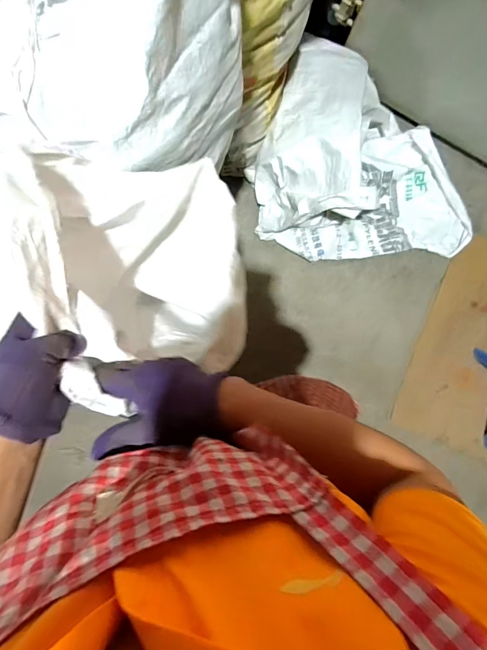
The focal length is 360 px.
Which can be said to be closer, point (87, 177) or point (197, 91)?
point (87, 177)

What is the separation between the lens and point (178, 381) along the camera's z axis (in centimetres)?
32.6

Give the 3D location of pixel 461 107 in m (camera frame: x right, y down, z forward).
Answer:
(0.717, -0.712, 1.159)

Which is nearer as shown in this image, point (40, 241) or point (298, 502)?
point (298, 502)

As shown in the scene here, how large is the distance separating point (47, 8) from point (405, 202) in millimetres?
1216

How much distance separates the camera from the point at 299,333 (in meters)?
1.239

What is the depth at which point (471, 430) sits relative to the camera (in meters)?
1.250

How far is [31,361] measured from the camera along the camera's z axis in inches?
12.21

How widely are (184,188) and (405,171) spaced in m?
1.080

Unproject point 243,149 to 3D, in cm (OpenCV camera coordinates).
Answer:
(0.0, -54.8, 111.6)

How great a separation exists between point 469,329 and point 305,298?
61.8 cm

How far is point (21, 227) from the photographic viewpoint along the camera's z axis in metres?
0.319

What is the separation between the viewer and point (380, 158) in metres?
1.298

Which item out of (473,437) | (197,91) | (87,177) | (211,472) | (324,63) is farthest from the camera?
(473,437)

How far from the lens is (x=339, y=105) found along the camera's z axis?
1045mm

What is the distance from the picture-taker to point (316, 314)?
4.011 feet

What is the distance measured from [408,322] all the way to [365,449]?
1095 millimetres

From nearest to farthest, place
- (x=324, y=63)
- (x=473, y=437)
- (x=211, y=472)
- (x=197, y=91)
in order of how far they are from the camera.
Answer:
(x=211, y=472) → (x=197, y=91) → (x=324, y=63) → (x=473, y=437)

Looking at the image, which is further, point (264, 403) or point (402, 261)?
point (402, 261)

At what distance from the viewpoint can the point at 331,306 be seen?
122.3 cm

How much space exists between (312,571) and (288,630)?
3.2 centimetres

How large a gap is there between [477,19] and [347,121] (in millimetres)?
385

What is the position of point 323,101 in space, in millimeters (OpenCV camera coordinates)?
(241, -669, 1065)
